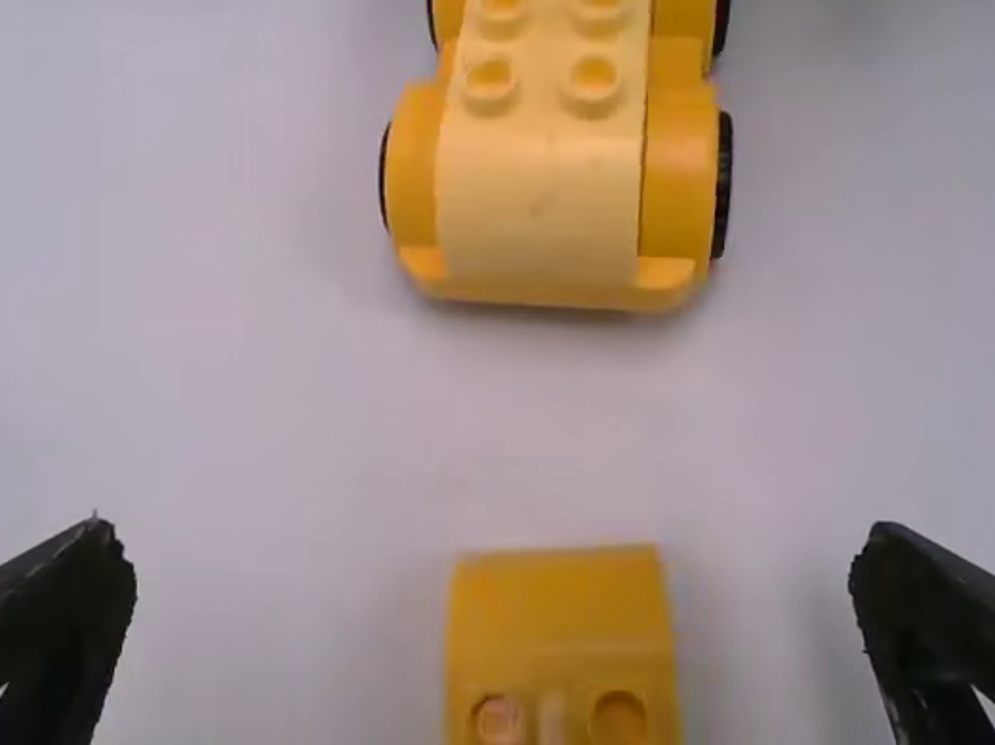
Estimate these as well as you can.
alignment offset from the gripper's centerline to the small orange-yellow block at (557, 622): right by 1.0 cm and down by 1.3 cm
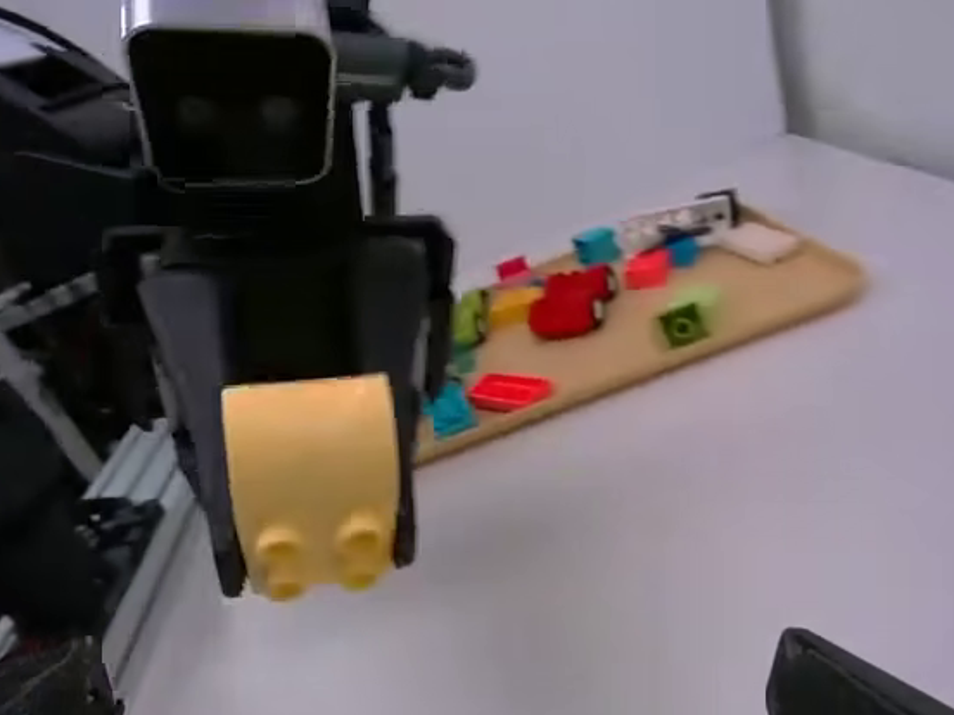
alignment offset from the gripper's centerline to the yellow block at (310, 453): left by 2.3 cm and up by 1.5 cm
